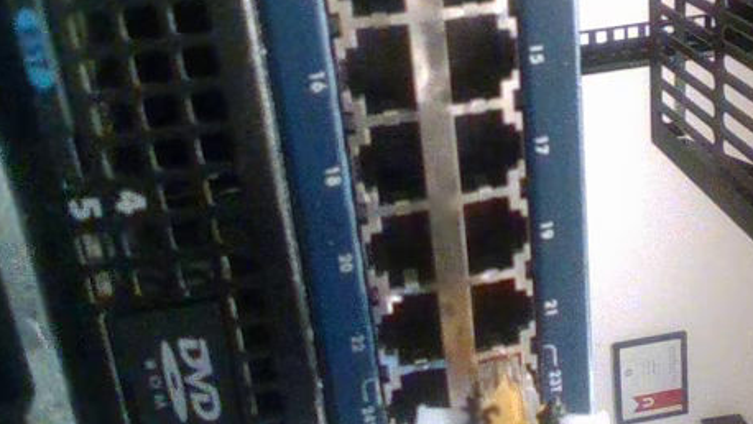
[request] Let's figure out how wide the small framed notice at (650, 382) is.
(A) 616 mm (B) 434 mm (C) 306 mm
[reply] C
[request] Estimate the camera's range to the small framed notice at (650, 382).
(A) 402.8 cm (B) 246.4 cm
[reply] A
